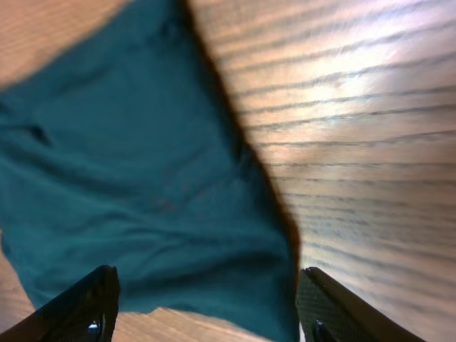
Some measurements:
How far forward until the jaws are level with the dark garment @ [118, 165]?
About 119 millimeters, forward only.
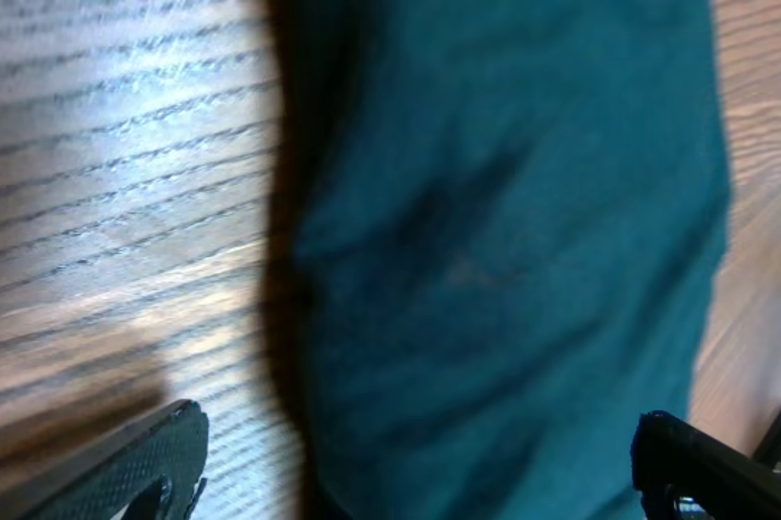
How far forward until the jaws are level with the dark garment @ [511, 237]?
About 39 millimeters, forward only.
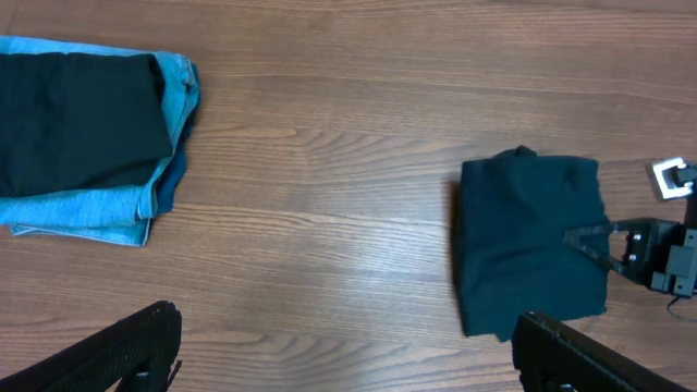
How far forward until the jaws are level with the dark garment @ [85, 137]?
About 312 millimeters, forward only.
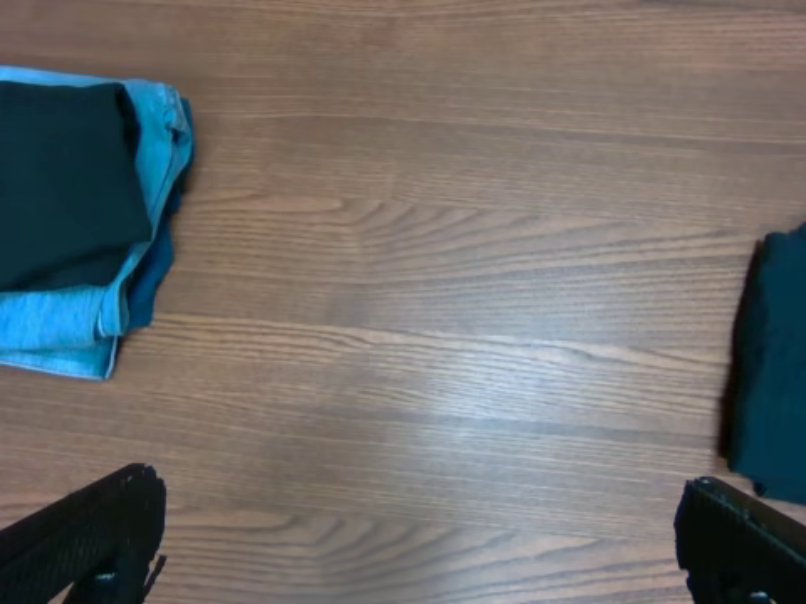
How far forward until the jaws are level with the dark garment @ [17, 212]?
About 312 millimeters, forward only.
